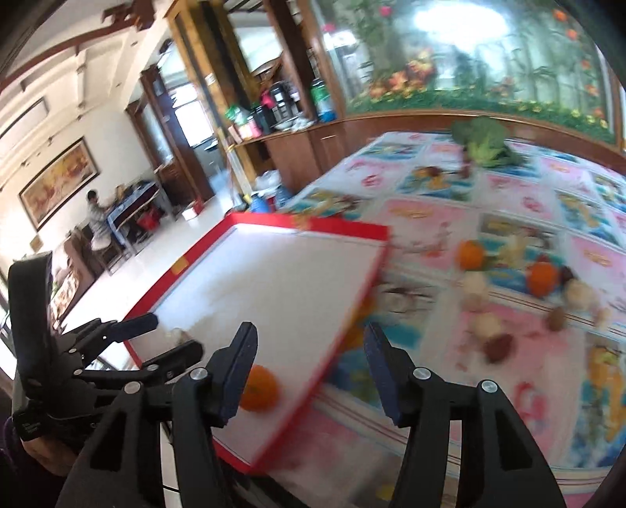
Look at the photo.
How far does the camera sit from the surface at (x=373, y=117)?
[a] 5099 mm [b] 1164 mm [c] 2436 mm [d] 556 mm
[b]
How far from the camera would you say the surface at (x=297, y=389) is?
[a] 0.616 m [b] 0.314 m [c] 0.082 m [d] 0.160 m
[d]
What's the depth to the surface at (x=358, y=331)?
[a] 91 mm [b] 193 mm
[b]
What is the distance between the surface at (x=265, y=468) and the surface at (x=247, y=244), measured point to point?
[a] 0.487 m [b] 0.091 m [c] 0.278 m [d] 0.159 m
[c]
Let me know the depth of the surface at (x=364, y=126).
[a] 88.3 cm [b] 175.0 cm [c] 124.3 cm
[c]
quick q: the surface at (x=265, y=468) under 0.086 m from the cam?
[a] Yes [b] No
[b]
